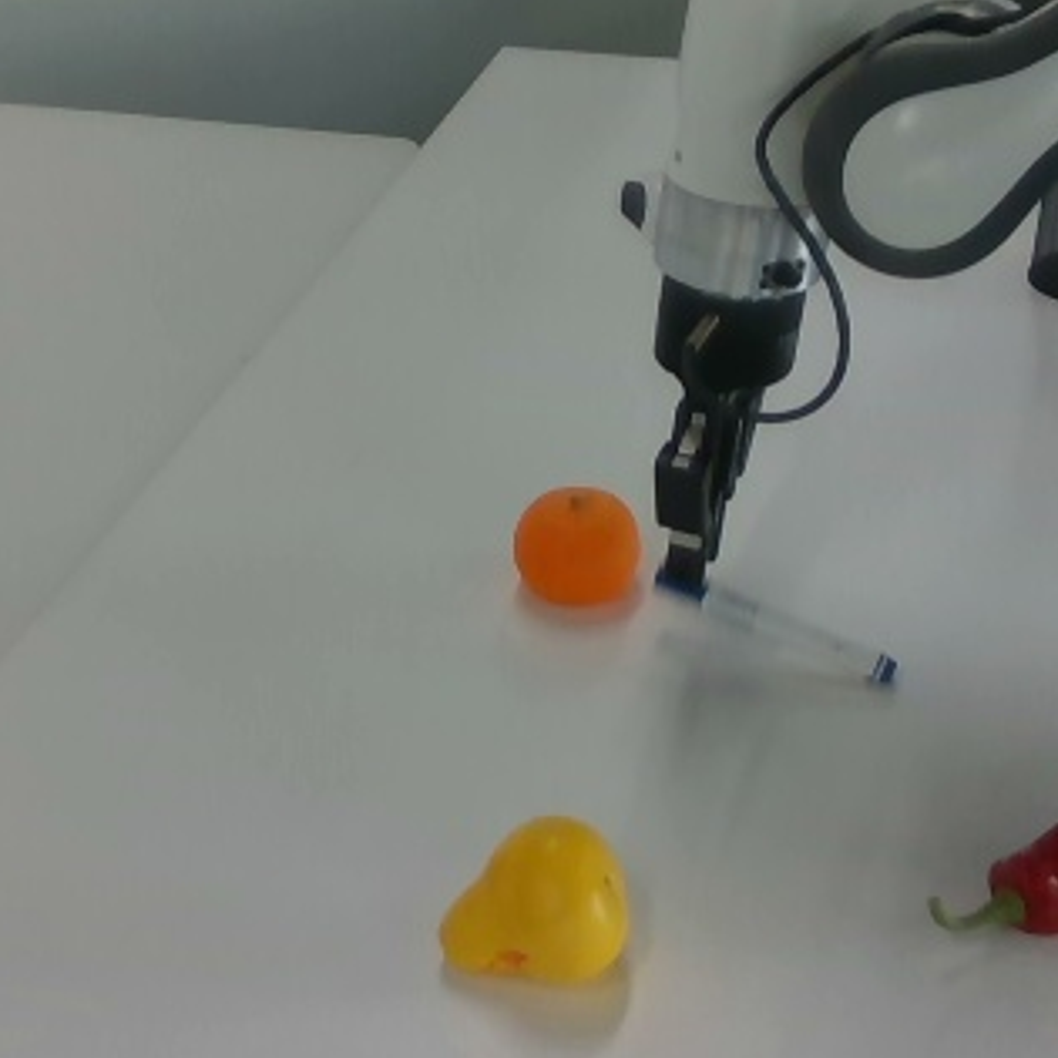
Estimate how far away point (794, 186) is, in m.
0.990
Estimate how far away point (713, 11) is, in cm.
96.1
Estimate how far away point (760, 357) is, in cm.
104.3
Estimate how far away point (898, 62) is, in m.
0.874
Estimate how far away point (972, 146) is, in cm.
86.3
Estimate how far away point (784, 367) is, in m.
1.056
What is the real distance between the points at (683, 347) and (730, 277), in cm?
5.1
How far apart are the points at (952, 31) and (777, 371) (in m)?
0.204
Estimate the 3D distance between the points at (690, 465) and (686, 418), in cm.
2.9
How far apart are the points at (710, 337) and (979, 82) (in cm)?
21.5
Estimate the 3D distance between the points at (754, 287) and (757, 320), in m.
0.023
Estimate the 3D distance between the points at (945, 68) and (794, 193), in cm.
13.6
